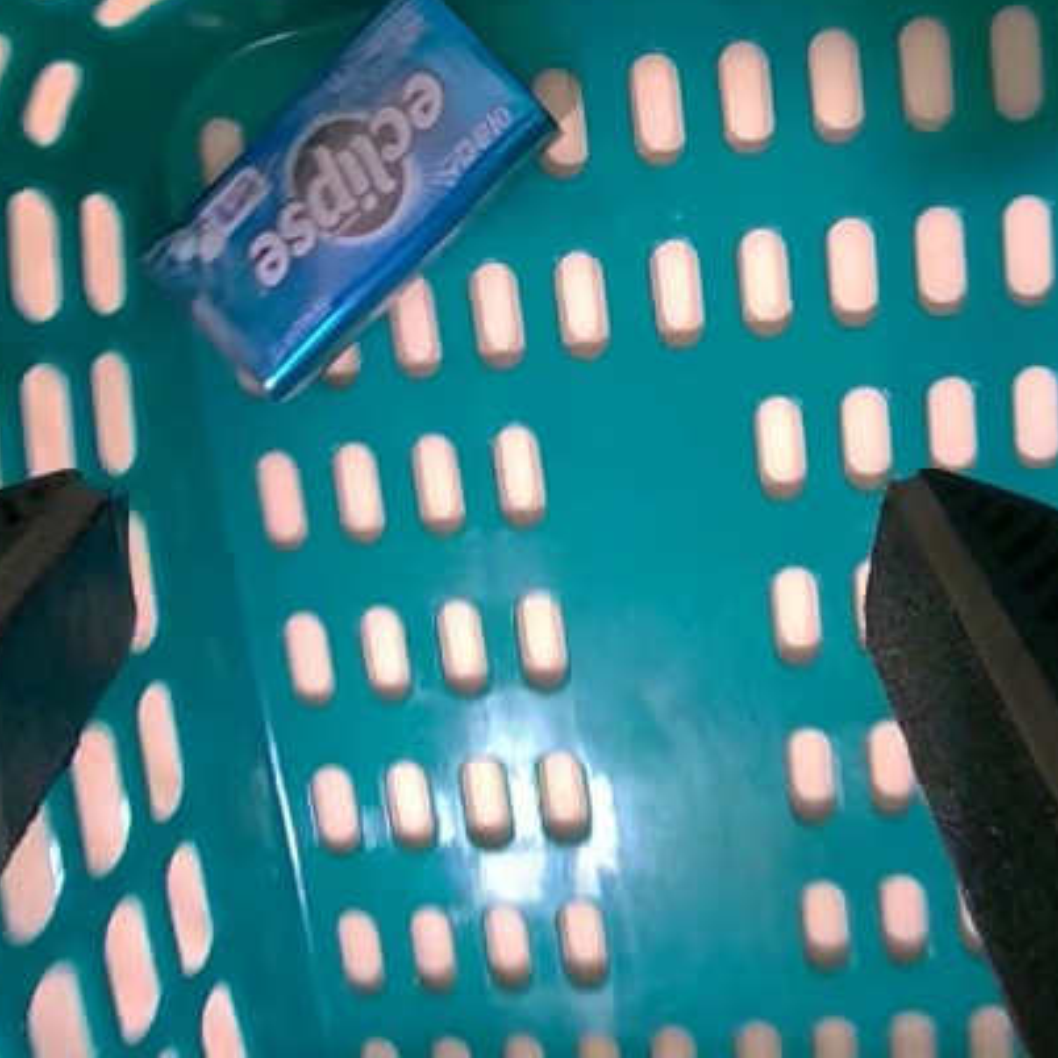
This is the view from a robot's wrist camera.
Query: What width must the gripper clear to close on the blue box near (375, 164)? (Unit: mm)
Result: 38 millimetres
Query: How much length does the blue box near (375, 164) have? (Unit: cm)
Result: 7.6 centimetres
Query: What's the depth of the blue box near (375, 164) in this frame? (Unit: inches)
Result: 7.6 inches
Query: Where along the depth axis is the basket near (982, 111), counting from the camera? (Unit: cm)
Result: 20.8 centimetres
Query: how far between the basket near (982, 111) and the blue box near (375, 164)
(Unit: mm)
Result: 122 millimetres
